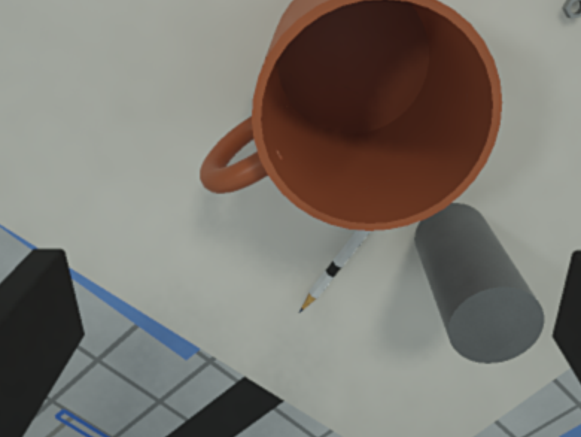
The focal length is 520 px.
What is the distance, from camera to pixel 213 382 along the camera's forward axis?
1.193 ft

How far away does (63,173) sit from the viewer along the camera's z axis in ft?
0.957

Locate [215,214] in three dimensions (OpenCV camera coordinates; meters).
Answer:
(-0.043, -0.003, 0.301)

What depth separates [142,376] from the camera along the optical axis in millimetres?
362

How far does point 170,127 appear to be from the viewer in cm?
27.7

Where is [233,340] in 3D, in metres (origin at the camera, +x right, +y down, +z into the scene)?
(-0.037, 0.079, 0.344)

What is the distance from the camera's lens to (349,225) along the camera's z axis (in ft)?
0.610

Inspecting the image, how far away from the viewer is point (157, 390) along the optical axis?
368mm

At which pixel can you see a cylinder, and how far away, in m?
(477, 287), 0.226 m

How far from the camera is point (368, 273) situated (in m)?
0.317

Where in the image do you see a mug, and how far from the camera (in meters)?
(367, 106), 0.265 meters

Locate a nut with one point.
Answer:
(580, 11)

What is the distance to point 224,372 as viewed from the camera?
359 mm
